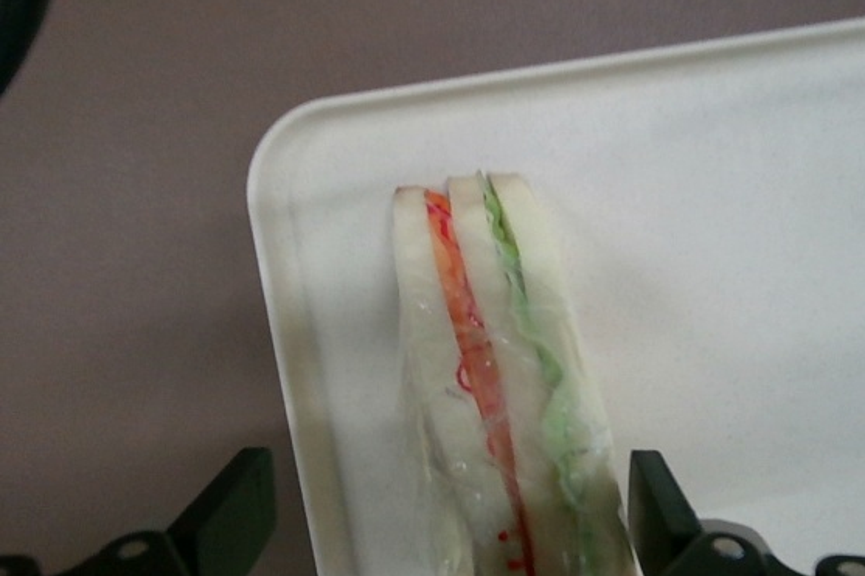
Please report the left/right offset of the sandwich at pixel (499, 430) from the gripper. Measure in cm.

1.2 cm right or so.

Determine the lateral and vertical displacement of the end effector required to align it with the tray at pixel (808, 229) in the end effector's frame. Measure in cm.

It's 12.3 cm right and 5.6 cm up in the gripper's frame.

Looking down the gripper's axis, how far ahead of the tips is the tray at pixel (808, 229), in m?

0.061 m or so.

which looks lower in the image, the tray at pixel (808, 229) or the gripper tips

In the image, the gripper tips appear lower than the tray at pixel (808, 229).

